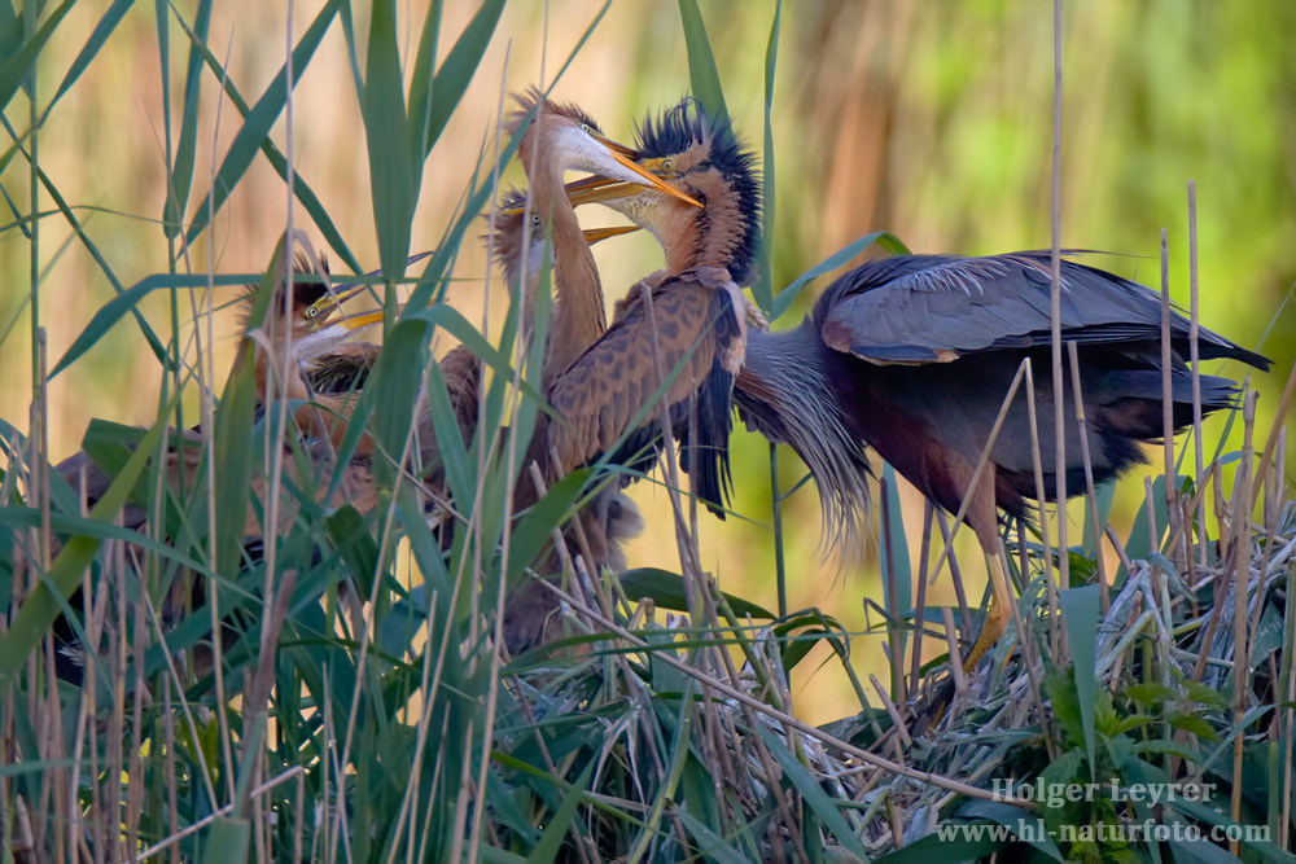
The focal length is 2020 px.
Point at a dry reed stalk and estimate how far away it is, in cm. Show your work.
Location: (793, 722)
Edge pixels: (544, 582), (1034, 807)
Size in pixels = √((1034 − 544)² + (807 − 582)²) = 539 px
True size ≈ 38.9 cm
Distance from the camera = focal length × true size ÷ size in pixels = 2020 × 38.9 ÷ 539 = 145.8 cm
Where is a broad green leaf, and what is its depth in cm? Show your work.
Location: (896, 564)
Edge pixels: (888, 463), (901, 670)
Size in pixels = √((901 − 888)² + (670 − 463)²) = 207 px
True size ≈ 19.2 cm
Distance from the camera = focal length × true size ÷ size in pixels = 2020 × 19.2 ÷ 207 = 187.4 cm
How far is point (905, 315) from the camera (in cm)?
202.3
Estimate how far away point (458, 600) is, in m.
1.386
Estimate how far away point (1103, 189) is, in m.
2.757
